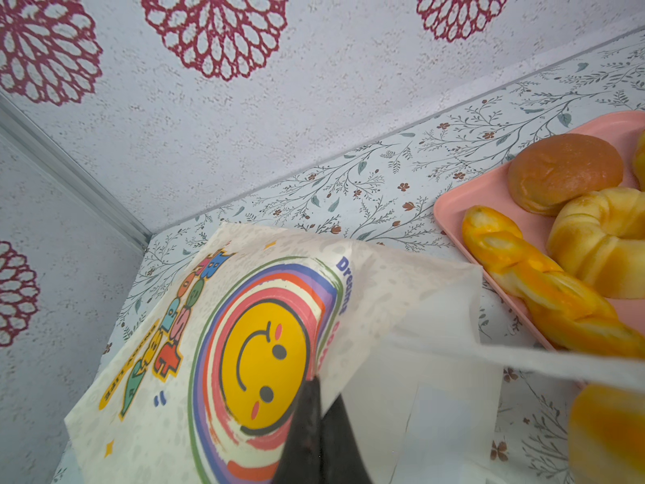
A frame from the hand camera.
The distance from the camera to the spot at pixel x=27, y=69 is 39.7cm.
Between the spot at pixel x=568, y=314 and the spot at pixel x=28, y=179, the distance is 73.1cm.
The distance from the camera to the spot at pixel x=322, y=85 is 47.0cm.
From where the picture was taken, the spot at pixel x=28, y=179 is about 44.3cm away.
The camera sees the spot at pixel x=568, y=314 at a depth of 21.5cm.
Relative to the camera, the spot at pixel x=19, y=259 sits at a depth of 40.1cm.
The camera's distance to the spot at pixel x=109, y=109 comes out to 44.6cm.
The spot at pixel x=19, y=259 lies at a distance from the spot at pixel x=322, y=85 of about 53.7cm.
